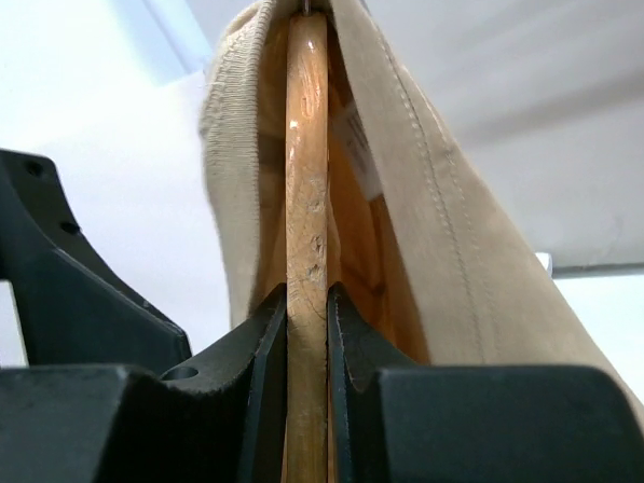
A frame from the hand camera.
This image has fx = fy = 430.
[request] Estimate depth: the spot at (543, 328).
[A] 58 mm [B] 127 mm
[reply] B
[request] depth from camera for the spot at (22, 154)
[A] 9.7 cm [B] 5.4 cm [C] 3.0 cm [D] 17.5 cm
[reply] D
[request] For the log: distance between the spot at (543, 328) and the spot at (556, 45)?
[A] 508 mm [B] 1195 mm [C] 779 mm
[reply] A
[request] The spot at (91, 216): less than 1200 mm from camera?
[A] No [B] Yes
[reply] B
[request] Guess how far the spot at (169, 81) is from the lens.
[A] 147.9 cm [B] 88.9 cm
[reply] B
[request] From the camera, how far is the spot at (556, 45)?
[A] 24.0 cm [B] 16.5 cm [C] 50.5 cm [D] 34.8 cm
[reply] C
